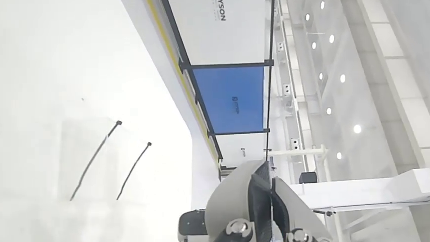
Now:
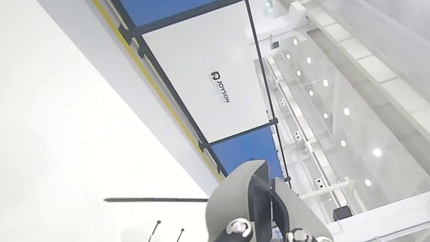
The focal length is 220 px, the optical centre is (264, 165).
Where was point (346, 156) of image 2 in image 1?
[328, 124]
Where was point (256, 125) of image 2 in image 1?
[248, 61]
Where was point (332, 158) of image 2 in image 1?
[314, 123]
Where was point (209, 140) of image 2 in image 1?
[192, 61]
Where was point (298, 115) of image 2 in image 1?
[294, 67]
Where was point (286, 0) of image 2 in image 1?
out of view
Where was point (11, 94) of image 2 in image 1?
out of view
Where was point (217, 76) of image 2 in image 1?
out of view
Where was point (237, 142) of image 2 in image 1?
[224, 75]
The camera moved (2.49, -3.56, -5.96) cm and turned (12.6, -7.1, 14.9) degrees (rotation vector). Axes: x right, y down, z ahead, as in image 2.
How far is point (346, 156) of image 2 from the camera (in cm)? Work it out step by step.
In image 1: (328, 124)
Lens distortion: small
Corrected for the turn = (328, 124) rotated by (-12.6, 7.1, -14.9) degrees = (350, 153)
Shift in x = 350 − 346 = 4 px, too small to triangulate
Depth ≈ 473.1 cm
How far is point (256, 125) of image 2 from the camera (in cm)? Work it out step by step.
In image 1: (248, 61)
Lens distortion: small
Corrected for the turn = (248, 61) rotated by (-12.6, 7.1, -14.9) degrees = (257, 119)
Shift in y = 119 − 125 = -6 px, too small to triangulate
Depth ≈ 195.8 cm
